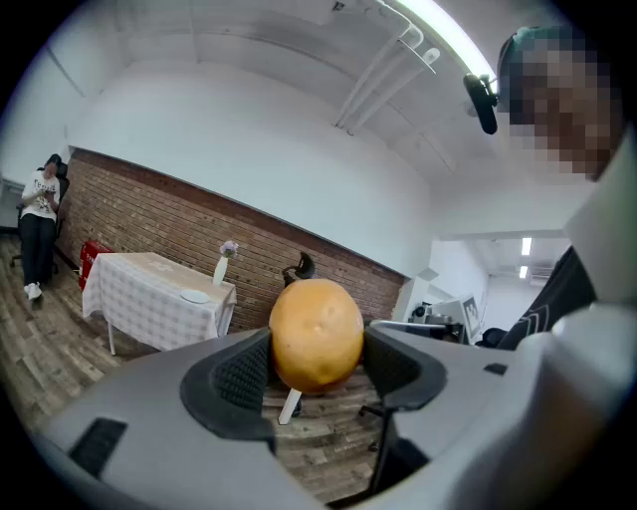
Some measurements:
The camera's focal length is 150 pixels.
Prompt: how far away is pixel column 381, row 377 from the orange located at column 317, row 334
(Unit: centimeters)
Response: 4

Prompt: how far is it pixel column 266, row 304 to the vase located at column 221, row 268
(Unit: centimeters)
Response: 62

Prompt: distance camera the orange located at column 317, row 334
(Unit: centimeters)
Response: 7

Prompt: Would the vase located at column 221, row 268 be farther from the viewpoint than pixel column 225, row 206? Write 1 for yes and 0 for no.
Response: 0

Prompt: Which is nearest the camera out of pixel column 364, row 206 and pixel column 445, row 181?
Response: pixel column 364, row 206

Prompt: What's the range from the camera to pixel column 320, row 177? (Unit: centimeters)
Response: 146

